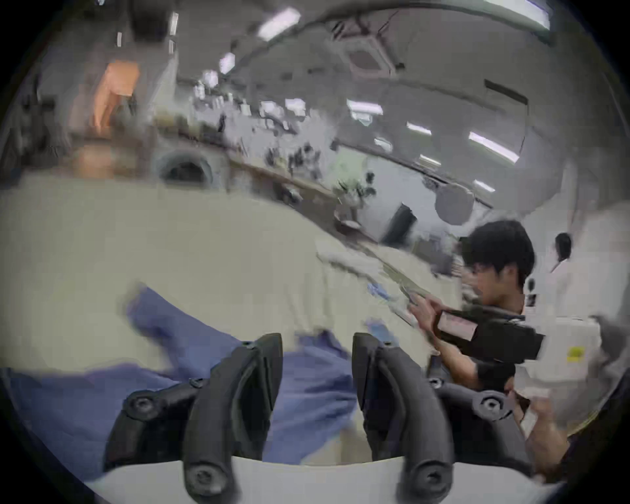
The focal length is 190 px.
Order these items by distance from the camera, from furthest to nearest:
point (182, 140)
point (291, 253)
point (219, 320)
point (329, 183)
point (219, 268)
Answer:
point (329, 183) > point (182, 140) > point (291, 253) > point (219, 268) > point (219, 320)

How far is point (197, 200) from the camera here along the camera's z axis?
2.326 feet

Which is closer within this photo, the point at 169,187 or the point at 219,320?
the point at 219,320

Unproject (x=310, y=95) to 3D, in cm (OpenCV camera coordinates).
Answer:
(-20.1, -615.9, 564.0)

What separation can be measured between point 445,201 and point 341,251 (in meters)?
3.400

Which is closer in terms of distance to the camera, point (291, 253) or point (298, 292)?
point (298, 292)

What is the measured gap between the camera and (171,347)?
203mm

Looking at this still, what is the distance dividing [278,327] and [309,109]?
25.831ft

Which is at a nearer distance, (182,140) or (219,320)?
(219,320)

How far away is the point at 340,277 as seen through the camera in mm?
663

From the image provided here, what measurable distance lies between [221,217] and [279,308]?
47.2 centimetres

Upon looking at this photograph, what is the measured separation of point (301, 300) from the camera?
459 mm

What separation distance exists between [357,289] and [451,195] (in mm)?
3548

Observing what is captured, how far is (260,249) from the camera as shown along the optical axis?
1.949ft

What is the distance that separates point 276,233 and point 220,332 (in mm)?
542

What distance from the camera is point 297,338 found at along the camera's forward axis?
0.345 metres

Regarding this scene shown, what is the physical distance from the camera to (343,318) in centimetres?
46.5

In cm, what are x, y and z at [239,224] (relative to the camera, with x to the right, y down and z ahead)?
(-29.5, -11.0, 68.4)

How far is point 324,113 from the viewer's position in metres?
5.713

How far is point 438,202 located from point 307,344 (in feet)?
12.661

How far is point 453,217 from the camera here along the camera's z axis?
300.4 centimetres

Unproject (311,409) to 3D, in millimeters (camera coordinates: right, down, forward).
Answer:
(-6, 237, 217)

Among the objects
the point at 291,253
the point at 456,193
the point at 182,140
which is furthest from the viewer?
the point at 456,193
